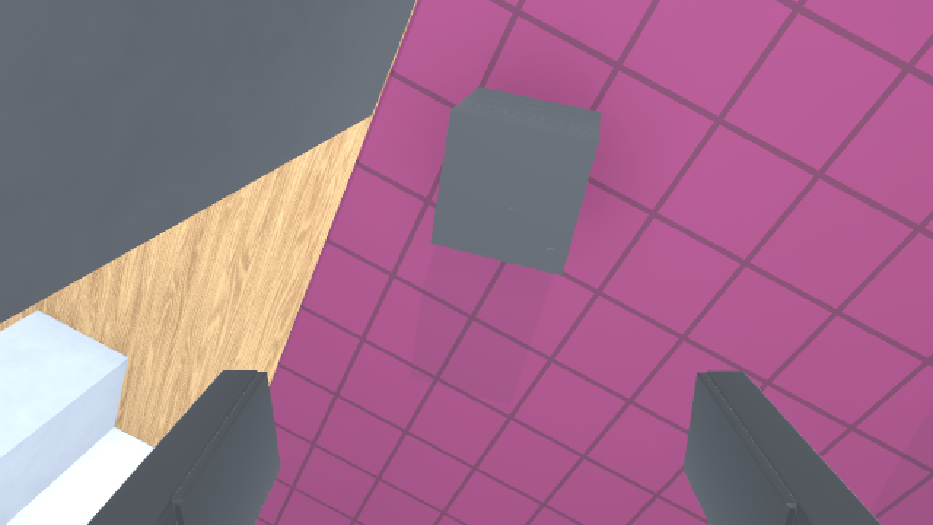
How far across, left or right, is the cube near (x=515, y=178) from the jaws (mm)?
right 11
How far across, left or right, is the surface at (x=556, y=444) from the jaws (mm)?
right 37
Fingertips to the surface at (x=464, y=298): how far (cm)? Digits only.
13.7
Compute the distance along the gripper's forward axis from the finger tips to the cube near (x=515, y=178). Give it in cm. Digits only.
7.7
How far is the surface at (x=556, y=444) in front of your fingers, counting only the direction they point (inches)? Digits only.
5.2
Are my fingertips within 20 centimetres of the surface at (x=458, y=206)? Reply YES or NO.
YES
